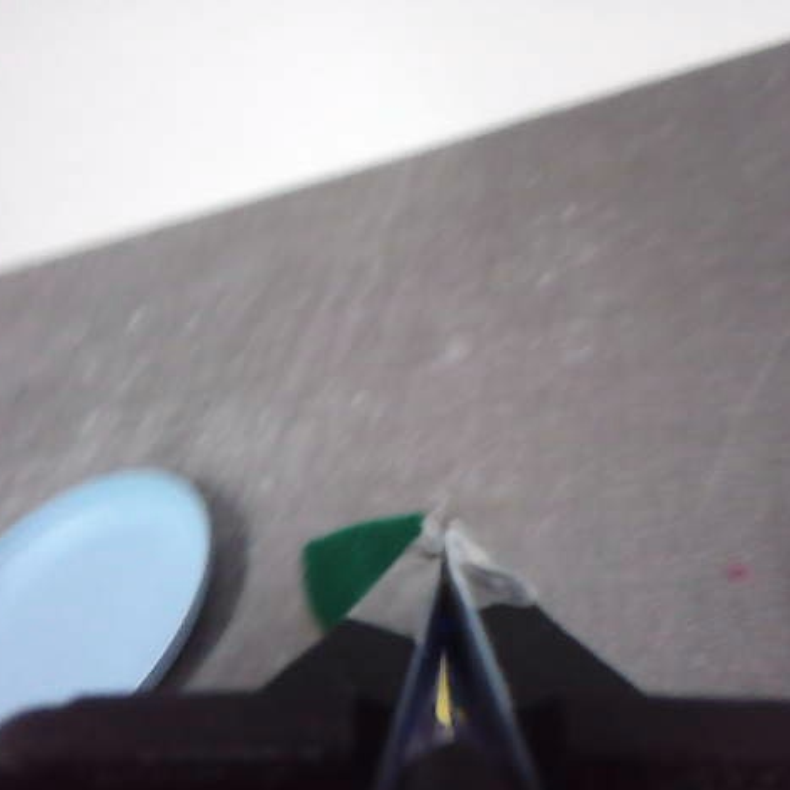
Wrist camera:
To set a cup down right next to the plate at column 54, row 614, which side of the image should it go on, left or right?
Left.

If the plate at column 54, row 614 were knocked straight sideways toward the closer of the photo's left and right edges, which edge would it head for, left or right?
Left.

